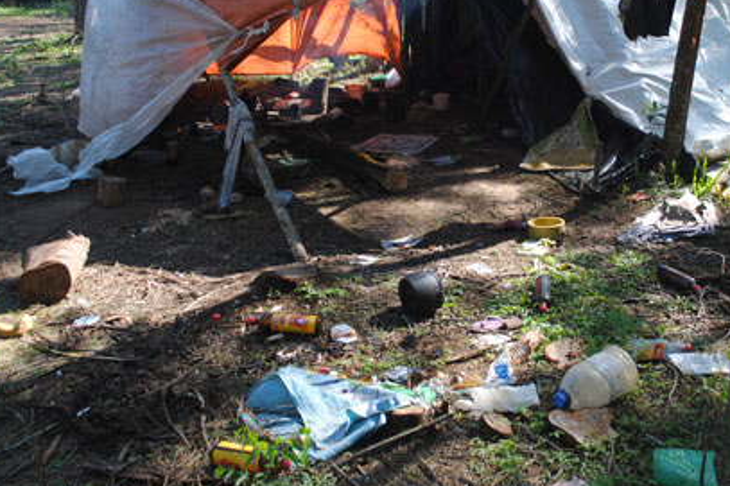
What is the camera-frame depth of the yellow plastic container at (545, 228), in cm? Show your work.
Edges: (526, 228), (565, 228)
Physical span across the line of sight ≈ 24.9 cm
Span in the image = 565 - 526 = 39 px
Focal length ≈ 660 px
Depth = focal length * physical span / span in the image = 660 * 24.9 / 39 = 421.4 cm
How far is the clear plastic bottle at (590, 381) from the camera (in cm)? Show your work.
Edges: (554, 402), (635, 361)
Physical span across the line of sight ≈ 34.4 cm
Span in the image = sqrt((635 - 554)^2 + (402 - 361)^2) = 91 px
Depth = focal length * physical span / span in the image = 660 * 34.4 / 91 = 249.5 cm
